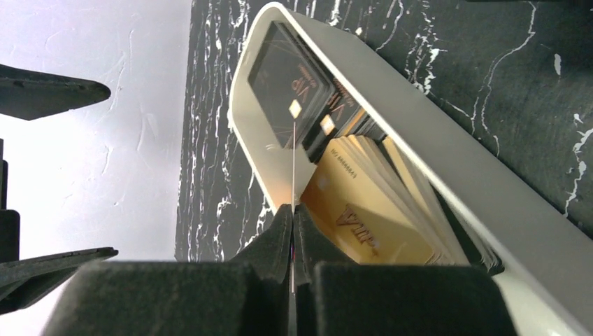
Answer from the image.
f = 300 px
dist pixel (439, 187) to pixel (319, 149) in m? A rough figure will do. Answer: about 0.10 meters
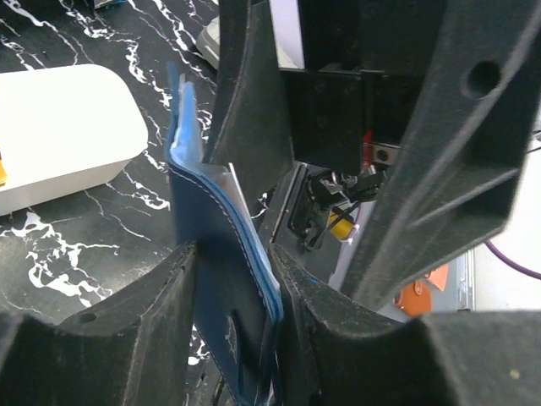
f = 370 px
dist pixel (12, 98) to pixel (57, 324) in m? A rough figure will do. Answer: about 0.22 meters
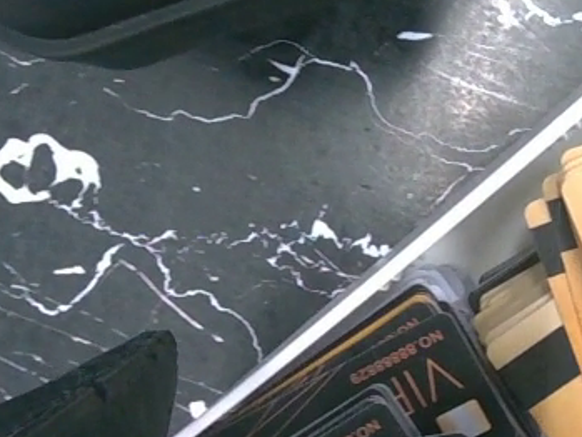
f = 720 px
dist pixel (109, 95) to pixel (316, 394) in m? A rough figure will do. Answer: about 0.13 meters
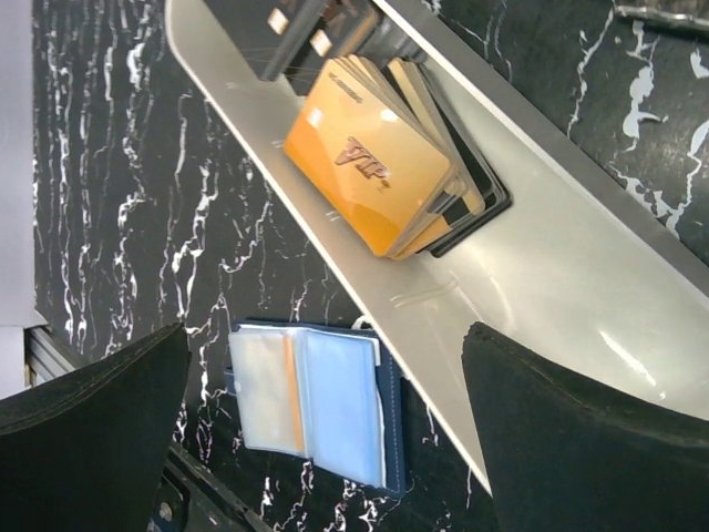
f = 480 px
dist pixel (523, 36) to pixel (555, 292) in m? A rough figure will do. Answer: about 0.13 meters
